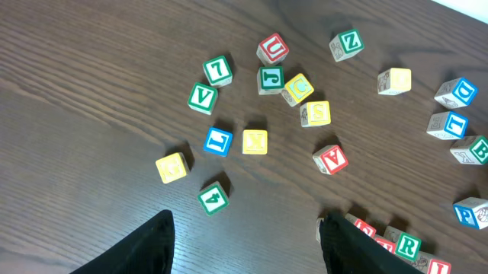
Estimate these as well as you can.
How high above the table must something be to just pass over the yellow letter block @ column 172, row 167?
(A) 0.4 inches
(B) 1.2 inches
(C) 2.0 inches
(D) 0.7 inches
(B) 1.2 inches
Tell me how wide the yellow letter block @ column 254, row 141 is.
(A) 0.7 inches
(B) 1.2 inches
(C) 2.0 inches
(B) 1.2 inches
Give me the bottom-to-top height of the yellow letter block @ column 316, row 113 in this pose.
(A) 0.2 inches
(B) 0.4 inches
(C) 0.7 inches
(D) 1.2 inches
(D) 1.2 inches
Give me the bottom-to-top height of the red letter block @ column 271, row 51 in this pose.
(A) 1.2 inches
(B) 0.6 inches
(A) 1.2 inches
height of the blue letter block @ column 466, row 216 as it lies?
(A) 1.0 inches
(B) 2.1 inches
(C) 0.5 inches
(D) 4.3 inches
(A) 1.0 inches
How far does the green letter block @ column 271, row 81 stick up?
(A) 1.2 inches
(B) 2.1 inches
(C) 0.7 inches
(A) 1.2 inches
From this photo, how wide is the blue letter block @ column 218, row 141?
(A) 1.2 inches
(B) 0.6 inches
(A) 1.2 inches
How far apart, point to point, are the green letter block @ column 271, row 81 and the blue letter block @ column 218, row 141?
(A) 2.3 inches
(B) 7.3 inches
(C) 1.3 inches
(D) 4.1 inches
(D) 4.1 inches
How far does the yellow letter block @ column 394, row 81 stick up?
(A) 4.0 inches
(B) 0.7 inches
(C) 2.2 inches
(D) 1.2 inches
(D) 1.2 inches
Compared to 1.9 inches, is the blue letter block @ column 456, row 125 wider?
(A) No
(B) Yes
(A) No
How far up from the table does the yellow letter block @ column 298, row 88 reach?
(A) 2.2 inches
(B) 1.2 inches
(B) 1.2 inches
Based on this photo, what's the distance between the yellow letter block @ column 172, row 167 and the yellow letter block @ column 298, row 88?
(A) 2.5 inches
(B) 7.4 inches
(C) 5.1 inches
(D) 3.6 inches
(B) 7.4 inches
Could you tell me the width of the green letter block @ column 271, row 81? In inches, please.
1.3 inches.
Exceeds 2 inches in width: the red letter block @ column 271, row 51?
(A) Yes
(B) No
(B) No
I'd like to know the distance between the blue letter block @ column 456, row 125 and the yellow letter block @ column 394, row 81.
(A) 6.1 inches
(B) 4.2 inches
(B) 4.2 inches
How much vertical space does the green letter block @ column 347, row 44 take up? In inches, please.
1.2 inches.
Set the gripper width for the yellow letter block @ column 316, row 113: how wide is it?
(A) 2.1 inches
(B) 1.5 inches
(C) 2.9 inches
(B) 1.5 inches
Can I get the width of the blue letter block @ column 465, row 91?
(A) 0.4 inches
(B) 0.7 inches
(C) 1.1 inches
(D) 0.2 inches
(C) 1.1 inches
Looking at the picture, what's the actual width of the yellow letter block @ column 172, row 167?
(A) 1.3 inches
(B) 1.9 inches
(A) 1.3 inches
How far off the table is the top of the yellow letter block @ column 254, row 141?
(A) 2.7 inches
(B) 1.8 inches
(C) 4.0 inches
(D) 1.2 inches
(D) 1.2 inches
